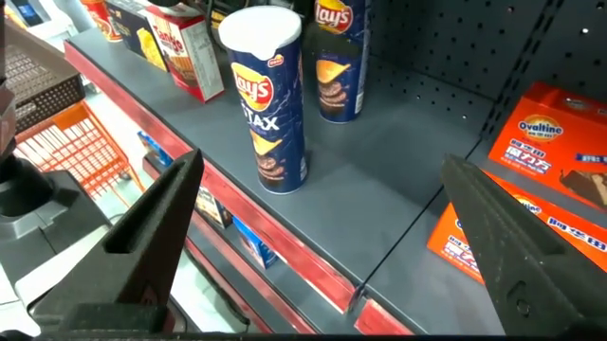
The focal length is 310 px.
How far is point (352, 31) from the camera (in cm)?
37.2
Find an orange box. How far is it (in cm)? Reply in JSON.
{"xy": [551, 143], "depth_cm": 35.1}
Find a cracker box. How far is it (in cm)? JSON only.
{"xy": [175, 22], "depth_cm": 43.9}
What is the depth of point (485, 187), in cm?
9.8
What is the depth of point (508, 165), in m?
0.392
